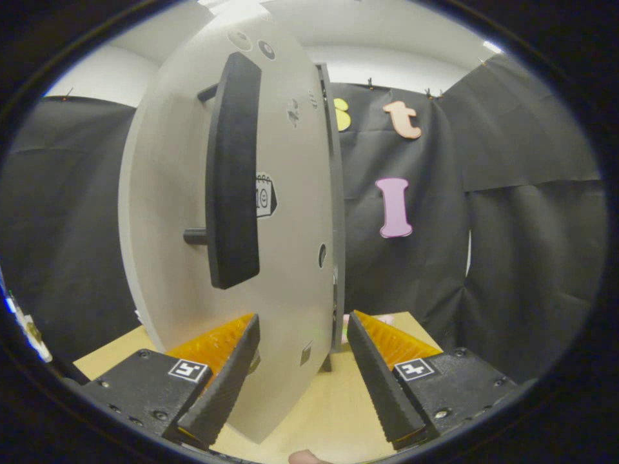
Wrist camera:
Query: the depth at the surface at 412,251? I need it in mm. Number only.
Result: 841
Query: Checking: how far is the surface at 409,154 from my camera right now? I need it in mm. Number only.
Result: 807
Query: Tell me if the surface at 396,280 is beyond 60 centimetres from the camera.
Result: yes
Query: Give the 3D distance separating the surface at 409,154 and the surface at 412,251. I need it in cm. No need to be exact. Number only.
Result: 51
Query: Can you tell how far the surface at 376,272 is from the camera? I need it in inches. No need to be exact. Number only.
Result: 34
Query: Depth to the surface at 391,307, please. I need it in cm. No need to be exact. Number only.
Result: 87
